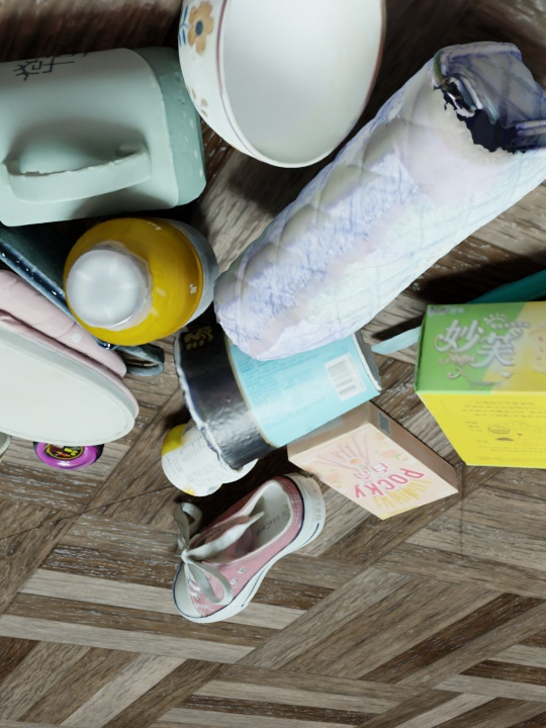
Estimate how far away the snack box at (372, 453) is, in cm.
82.6
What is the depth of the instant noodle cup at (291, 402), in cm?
64.9
